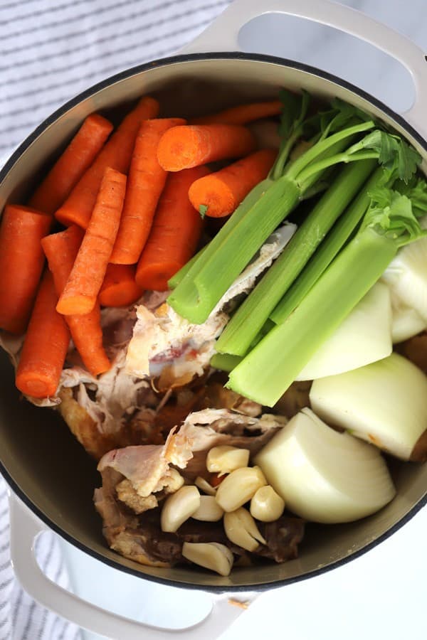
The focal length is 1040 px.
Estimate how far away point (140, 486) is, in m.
0.568
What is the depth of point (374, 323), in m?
0.579
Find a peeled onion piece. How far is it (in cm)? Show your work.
Position in the image: (324, 472)
Endpoints: (266, 445), (388, 500)
Span in the image = sqrt((388 - 266)**2 + (500 - 445)**2) = 134 px
Physical span ~ 7.5 cm
Depth = focal length * physical span / span in the image = 1040 * 7.5 / 134 = 58.2 cm
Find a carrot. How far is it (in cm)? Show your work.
Position in the image: (77, 324)
Endpoints: (57, 233), (98, 374)
Span in the image = sqrt((98 - 57)**2 + (374 - 233)**2) = 147 px
Physical span ~ 8.4 cm
Depth = focal length * physical span / span in the image = 1040 * 8.4 / 147 = 59.4 cm
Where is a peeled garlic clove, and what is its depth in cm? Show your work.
Position in the image: (209, 556)
Endpoints: (182, 547), (232, 564)
Span in the image = sqrt((232 - 182)**2 + (564 - 547)**2) = 53 px
Physical span ~ 2.9 cm
Depth = focal length * physical span / span in the image = 1040 * 2.9 / 53 = 56.9 cm
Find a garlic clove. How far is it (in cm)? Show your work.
Position in the image: (239, 487)
Endpoints: (218, 504), (260, 470)
Span in the image = sqrt((260 - 218)**2 + (504 - 470)**2) = 54 px
Physical span ~ 3.0 cm
Depth = focal length * physical span / span in the image = 1040 * 3.0 / 54 = 57.8 cm
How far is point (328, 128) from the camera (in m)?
0.560
